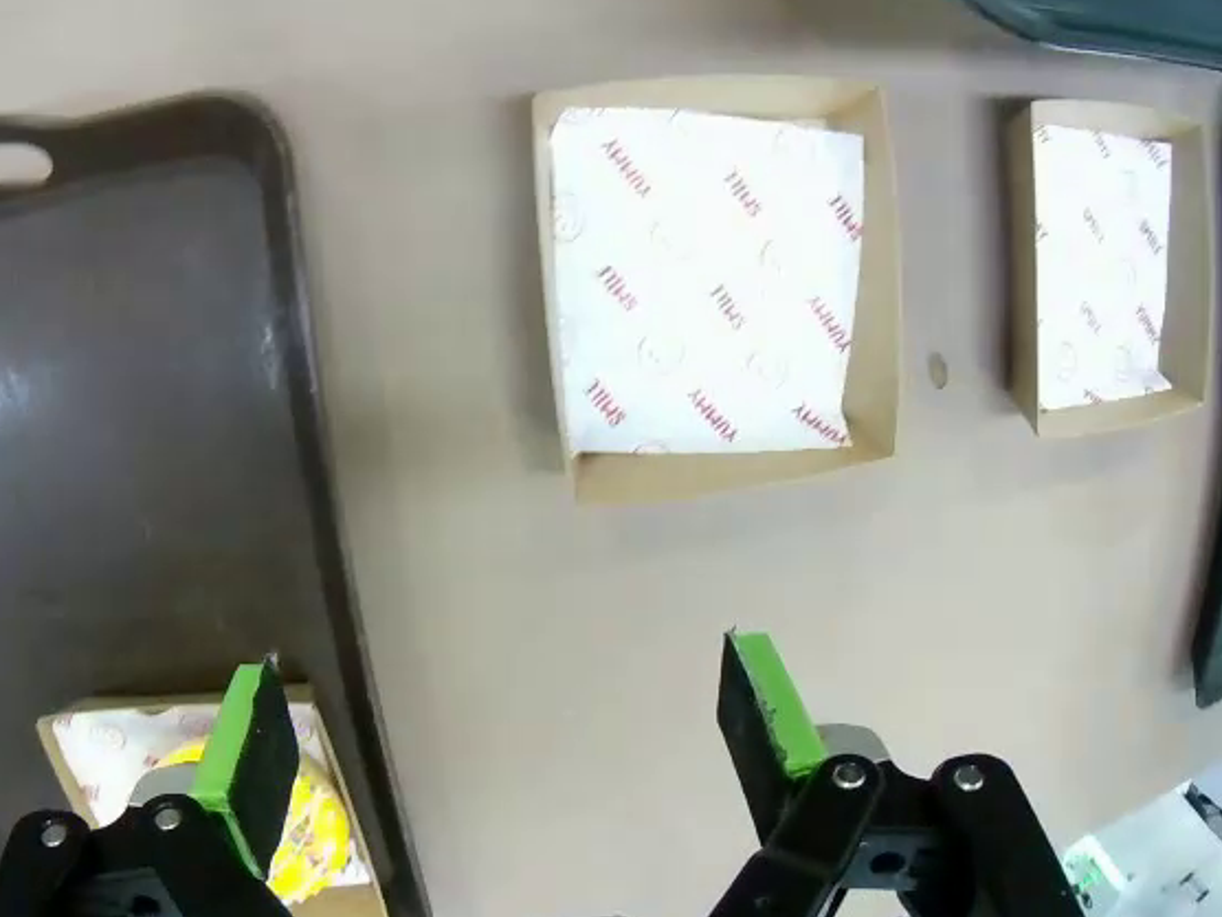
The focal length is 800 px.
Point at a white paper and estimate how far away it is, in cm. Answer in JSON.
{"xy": [708, 231], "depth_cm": 29.3}
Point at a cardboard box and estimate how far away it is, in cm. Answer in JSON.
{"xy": [812, 100], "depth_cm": 27.3}
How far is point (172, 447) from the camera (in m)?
0.29
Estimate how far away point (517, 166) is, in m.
0.28
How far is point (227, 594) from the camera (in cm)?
30.9
